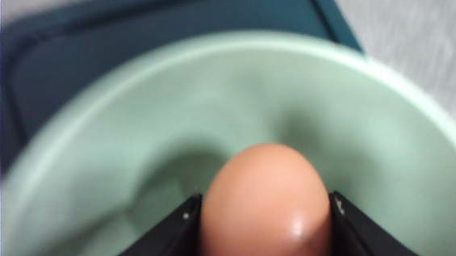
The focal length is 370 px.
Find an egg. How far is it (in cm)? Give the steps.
Position in the image: (266, 224)
Endpoints: (200, 226), (330, 226)
Apparent span = 330 - 200 = 130 px
True span ~ 3.8 cm
Depth = focal length * true span / apparent span = 370 * 3.8 / 130 = 10.8 cm
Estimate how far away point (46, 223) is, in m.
0.100
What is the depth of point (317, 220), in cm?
10.6
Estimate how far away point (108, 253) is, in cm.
12.8
